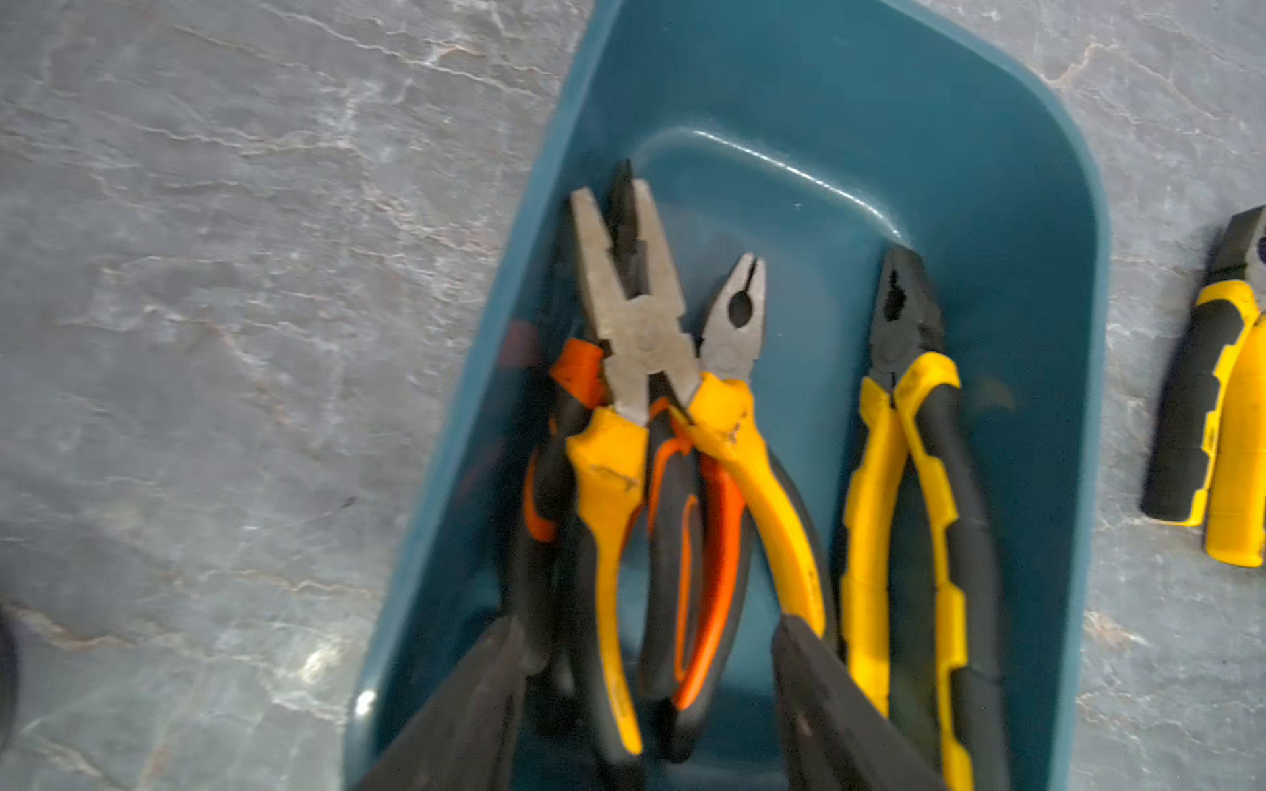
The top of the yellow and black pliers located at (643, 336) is 0.055 meters above the table.
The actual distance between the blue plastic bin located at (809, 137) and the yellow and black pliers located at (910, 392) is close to 0.100 meters.
